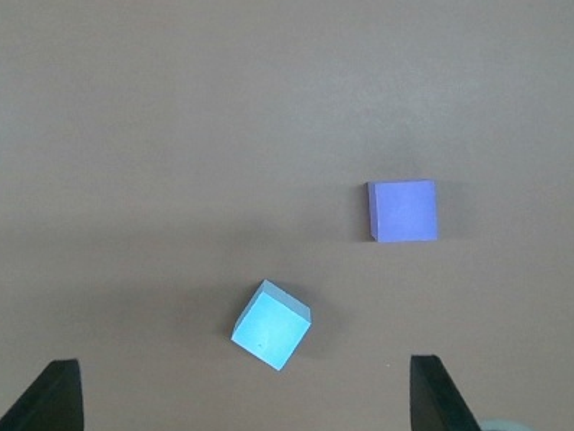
* **the blue block located at (x=274, y=320) grasp width:** 6 cm
* **the blue block located at (x=274, y=320) depth (from camera):** 56 cm
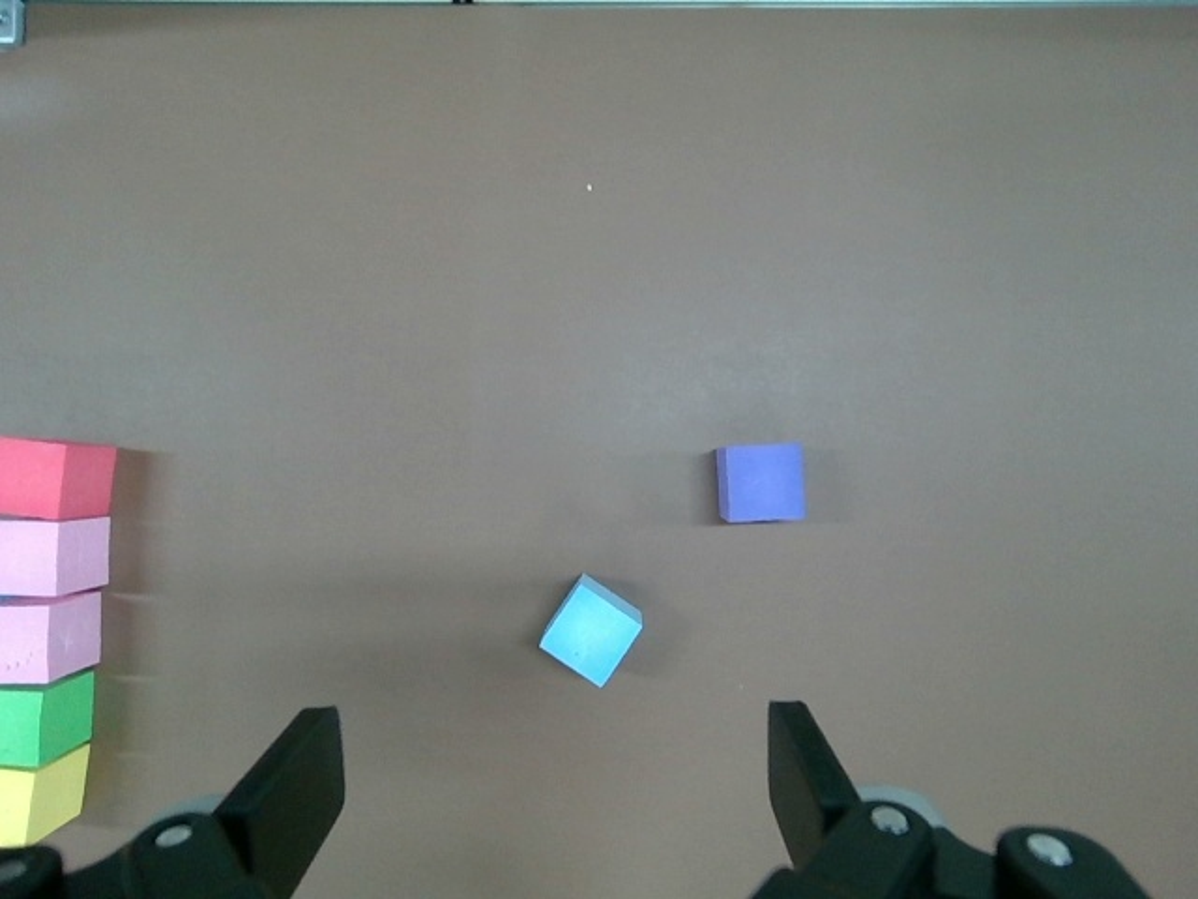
* **the blue block located at (x=592, y=628) depth (from camera):** 57 cm
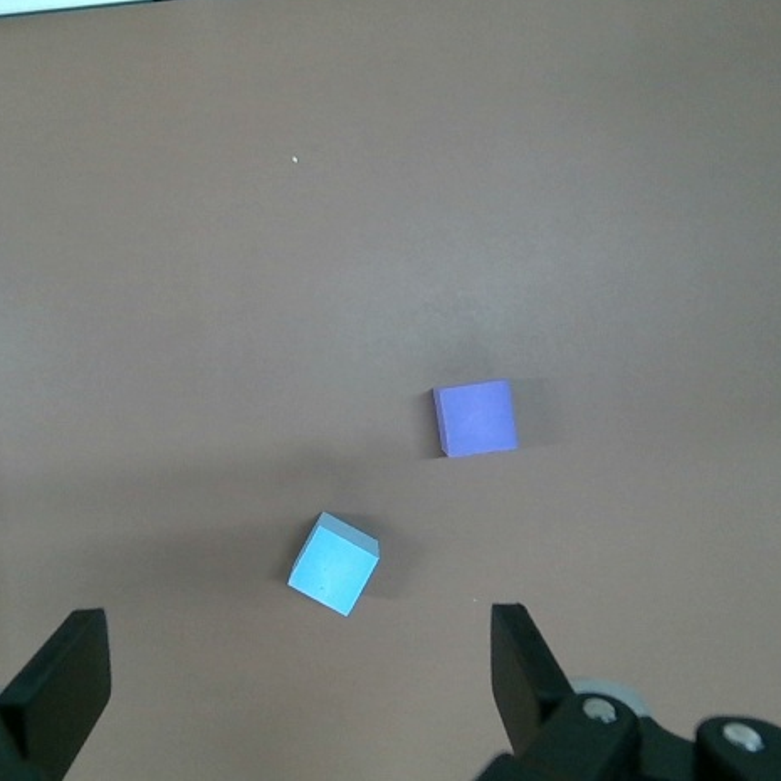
* **the blue block located at (x=336, y=561) depth (from camera):** 56 cm
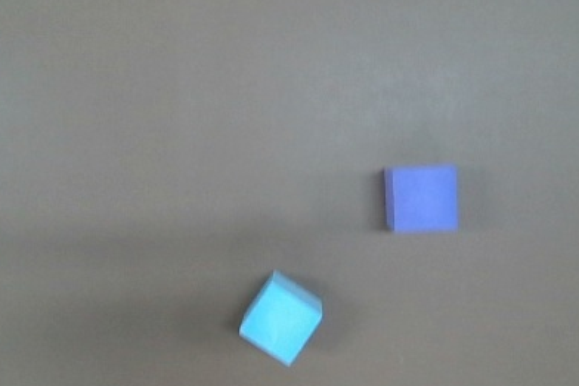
* **the blue block located at (x=421, y=193) depth (from camera):** 53 cm
